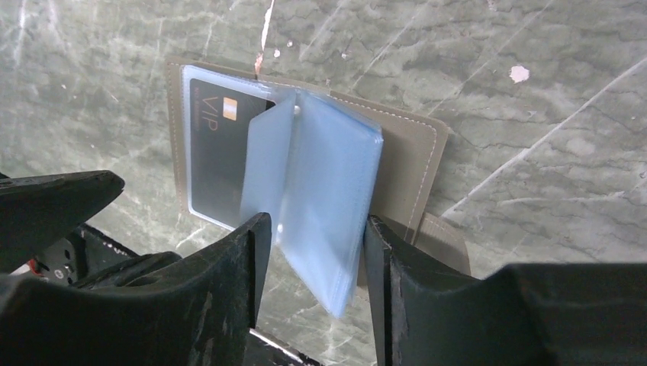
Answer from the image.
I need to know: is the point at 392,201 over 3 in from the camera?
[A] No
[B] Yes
[B]
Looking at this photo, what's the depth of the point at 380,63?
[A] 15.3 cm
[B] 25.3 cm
[A]
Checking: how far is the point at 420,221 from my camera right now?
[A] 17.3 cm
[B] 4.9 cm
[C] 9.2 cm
[A]
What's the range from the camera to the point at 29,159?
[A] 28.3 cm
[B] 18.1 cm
[A]
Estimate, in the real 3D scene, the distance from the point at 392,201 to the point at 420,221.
1.8 cm
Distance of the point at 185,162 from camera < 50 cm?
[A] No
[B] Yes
[B]
